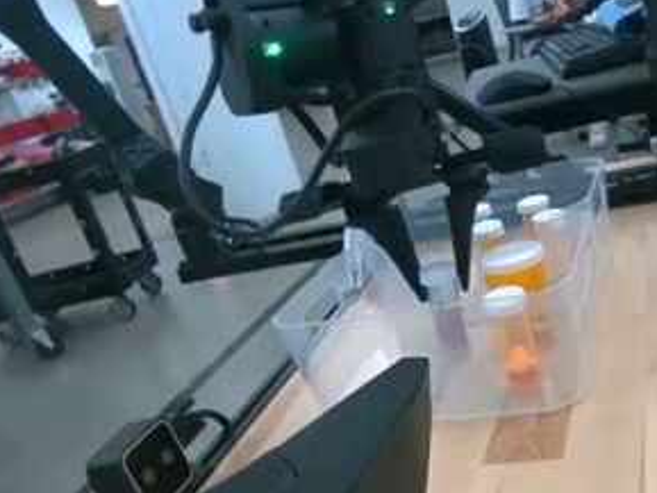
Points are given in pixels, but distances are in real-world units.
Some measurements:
Point <205, 423> lies at a distance from point <560, 235> of about 0.287 meters.
Point <617, 35> lies at a distance from point <30, 335> of about 3.081 meters.
Point <542, 425> lies at a distance from point <167, 14> of about 3.621 meters.
When point <542, 425> and point <617, 35> are compared by distance to the camera, the closer is point <542, 425>.
From the lens, point <549, 450> is about 0.404 meters away.
